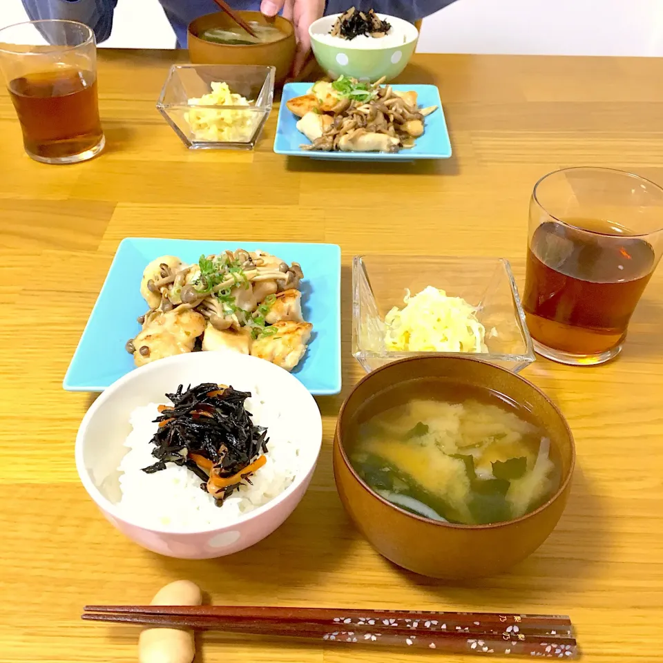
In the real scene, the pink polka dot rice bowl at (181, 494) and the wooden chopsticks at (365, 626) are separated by 11 cm, point to point.
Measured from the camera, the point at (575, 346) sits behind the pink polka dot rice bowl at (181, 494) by 12 cm.
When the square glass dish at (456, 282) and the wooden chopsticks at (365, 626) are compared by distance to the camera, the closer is the wooden chopsticks.
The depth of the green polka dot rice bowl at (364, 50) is 86 cm.
